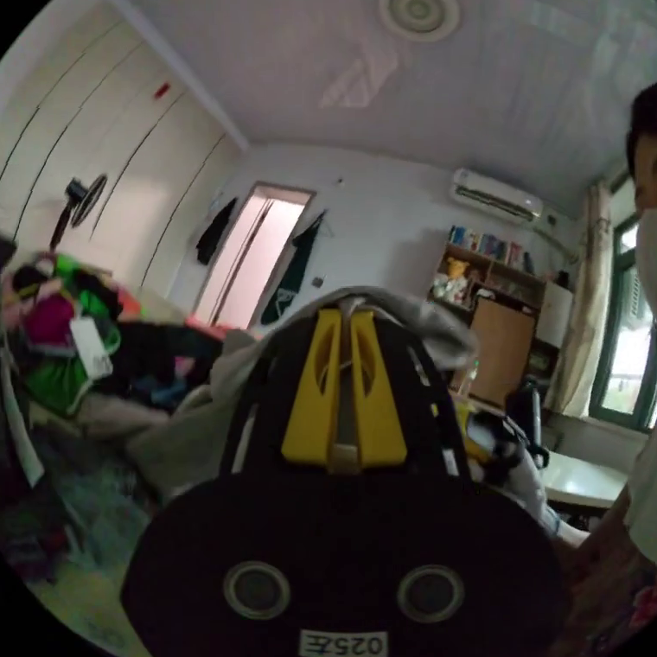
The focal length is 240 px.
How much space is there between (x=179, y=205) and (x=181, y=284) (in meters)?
1.04

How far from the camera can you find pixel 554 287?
1422mm

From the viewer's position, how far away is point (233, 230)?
278.8 centimetres

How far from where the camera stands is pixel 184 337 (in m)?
0.80

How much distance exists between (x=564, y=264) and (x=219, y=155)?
438.2cm

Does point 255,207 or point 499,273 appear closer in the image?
point 499,273

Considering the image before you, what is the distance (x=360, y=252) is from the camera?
2.24 metres

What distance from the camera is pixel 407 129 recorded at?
1.79 m

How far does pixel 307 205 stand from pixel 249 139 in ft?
5.75

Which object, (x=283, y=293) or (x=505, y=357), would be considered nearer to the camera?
(x=505, y=357)

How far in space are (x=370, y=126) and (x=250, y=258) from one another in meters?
2.00

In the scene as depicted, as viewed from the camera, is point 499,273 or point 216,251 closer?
point 499,273

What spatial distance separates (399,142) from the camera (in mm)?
2004

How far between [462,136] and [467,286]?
1.44m

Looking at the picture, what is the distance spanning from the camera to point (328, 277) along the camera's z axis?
2310 millimetres

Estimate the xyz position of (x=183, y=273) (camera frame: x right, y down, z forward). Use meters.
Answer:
(-1.960, -0.693, 2.917)

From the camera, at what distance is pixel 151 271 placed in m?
2.66

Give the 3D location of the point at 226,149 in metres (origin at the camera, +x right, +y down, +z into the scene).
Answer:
(-1.529, -2.475, 2.706)

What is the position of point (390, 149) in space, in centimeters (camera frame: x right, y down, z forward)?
(64.6, -197.1, 217.6)

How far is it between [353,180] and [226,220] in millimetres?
1640

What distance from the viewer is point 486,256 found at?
1.66 m
